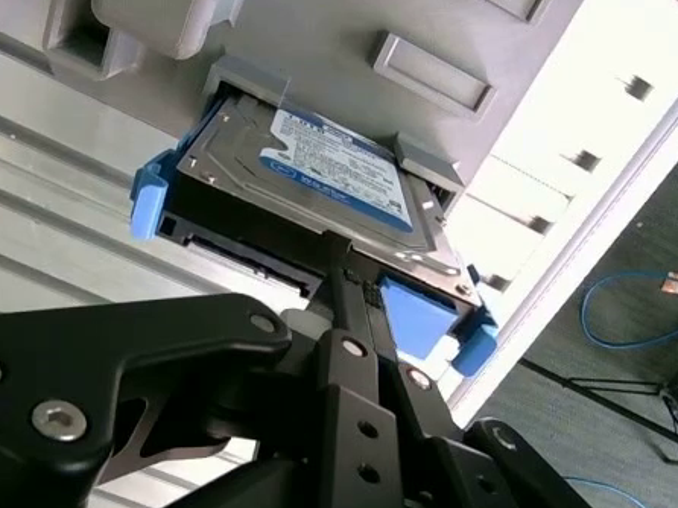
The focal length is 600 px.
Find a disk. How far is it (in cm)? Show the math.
Location: (327, 174)
Endpoints: (208, 125), (441, 229)
Span in the image = √((441 − 208)² + (229 − 125)²) = 255 px
Actual span ≈ 9.4 cm
Depth = focal length × actual span / span in the image = 600 × 9.4 / 255 = 22.1 cm
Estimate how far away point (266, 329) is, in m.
0.11
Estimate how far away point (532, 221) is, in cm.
33.3
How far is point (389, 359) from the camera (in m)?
0.13
